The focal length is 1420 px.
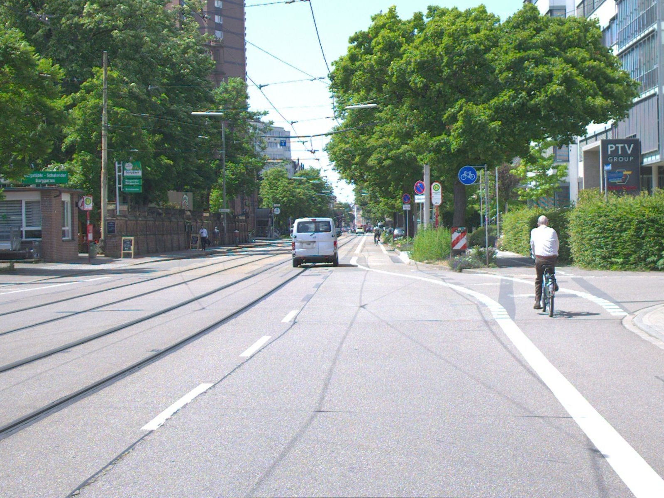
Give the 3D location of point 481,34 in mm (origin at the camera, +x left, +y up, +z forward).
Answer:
(-5077, 7220, 48175)

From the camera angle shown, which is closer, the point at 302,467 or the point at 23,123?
the point at 302,467

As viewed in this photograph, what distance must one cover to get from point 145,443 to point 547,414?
3.58m

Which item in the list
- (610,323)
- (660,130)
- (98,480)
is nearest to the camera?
(98,480)

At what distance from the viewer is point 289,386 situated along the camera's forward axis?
44.3 ft

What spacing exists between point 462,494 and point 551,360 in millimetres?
8325

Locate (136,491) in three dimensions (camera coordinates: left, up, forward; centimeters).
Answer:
(113, -140, 824)

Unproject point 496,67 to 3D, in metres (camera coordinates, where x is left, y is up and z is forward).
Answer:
(-6.36, 7.00, 54.98)

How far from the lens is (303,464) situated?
9.18m

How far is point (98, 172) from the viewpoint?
7946 centimetres

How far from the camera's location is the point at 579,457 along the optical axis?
31.5ft

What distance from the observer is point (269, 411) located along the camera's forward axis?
1174 centimetres

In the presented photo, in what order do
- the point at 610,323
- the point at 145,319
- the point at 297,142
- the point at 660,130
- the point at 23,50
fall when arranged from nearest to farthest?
the point at 610,323
the point at 145,319
the point at 23,50
the point at 660,130
the point at 297,142

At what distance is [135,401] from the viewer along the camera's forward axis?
12.4 meters

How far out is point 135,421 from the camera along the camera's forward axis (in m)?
11.2

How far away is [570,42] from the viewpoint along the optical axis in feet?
157

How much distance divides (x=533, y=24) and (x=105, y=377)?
117ft

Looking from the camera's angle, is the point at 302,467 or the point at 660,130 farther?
the point at 660,130

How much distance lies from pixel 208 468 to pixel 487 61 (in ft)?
134

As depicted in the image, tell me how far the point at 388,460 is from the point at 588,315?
1426 cm

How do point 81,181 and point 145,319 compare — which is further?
point 81,181

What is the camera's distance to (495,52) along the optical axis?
47.0m

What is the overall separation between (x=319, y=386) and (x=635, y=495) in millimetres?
5632
